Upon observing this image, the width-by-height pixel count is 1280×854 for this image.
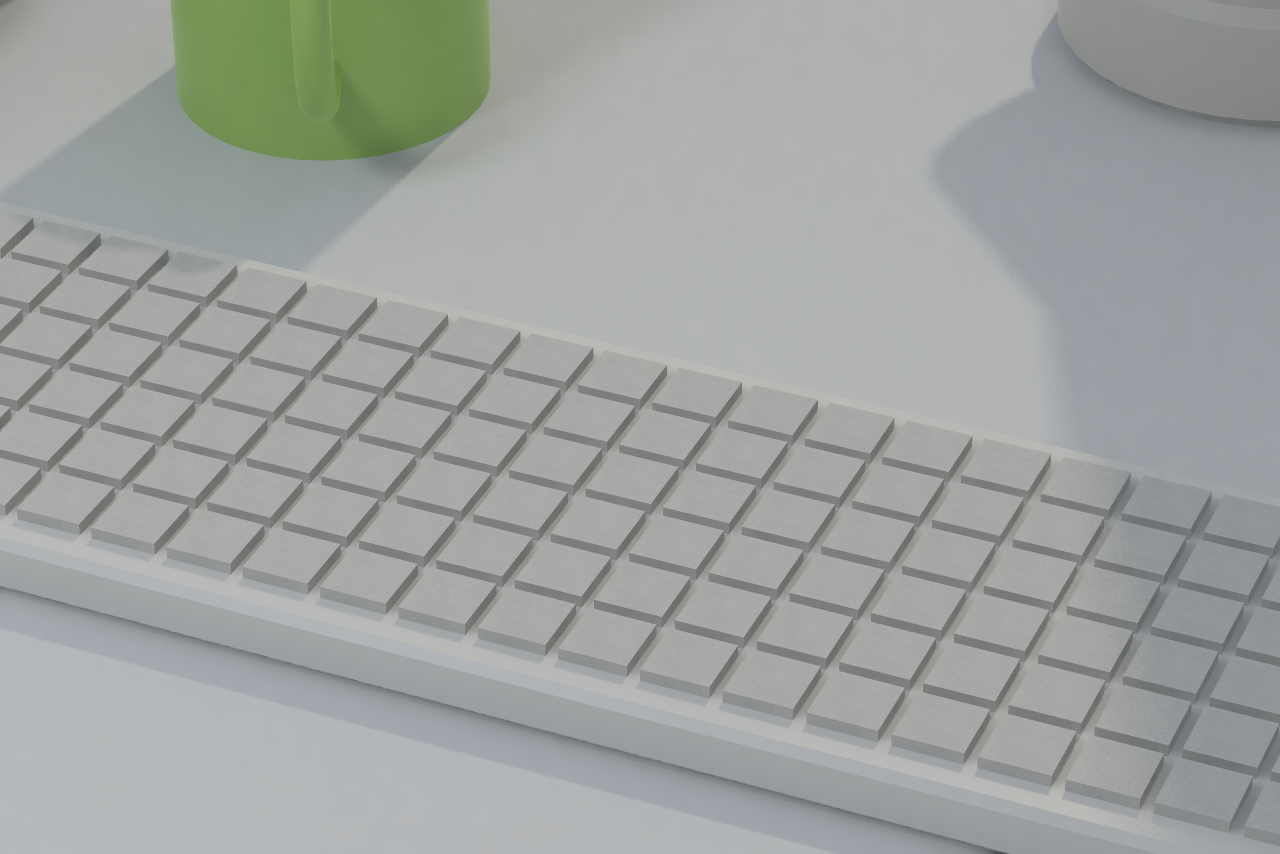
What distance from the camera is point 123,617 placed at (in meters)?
0.952

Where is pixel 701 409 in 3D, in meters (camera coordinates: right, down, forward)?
(0.014, -0.004, 0.993)

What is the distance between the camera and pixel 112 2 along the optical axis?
3.919ft

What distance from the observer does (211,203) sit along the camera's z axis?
3.623ft

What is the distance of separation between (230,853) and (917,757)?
14.4 centimetres

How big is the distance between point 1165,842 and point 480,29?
359 millimetres

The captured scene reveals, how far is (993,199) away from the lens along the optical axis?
110.4 centimetres

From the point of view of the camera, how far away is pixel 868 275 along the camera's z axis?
107.4cm

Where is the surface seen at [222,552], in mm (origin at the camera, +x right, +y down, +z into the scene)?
(-92, 28, 947)

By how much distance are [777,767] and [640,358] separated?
5.95 inches

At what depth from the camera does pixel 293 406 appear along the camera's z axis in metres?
0.995

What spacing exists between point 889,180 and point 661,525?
0.189 m

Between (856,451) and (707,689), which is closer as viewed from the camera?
(707,689)

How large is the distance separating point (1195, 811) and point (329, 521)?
8.23 inches

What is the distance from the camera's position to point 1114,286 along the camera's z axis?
1.069 m

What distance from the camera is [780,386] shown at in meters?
1.007

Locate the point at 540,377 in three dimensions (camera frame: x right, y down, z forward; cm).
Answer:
(-2.3, -1.2, 100.6)

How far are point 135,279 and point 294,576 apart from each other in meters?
0.131

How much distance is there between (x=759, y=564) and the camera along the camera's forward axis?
37.11 inches

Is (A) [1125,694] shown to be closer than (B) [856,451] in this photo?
Yes

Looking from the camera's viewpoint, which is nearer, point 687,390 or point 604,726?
point 604,726
